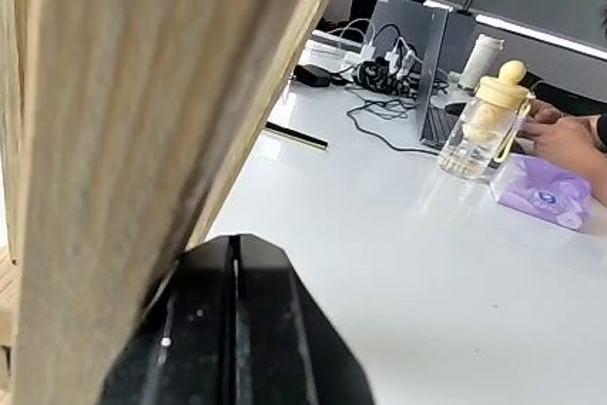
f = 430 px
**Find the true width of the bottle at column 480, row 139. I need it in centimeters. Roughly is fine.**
I'd say 9 centimeters.

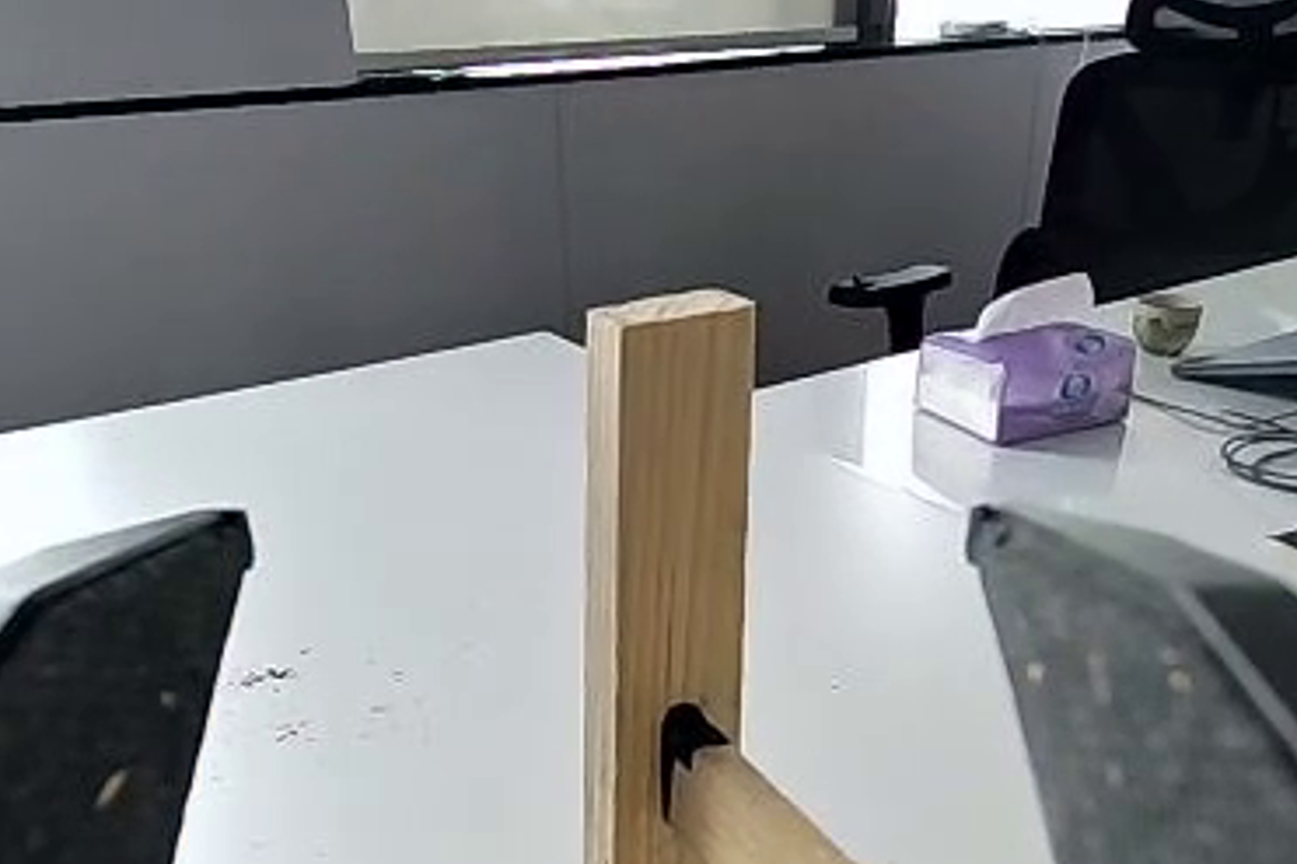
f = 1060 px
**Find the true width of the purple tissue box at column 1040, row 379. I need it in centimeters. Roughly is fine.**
I'd say 8 centimeters.

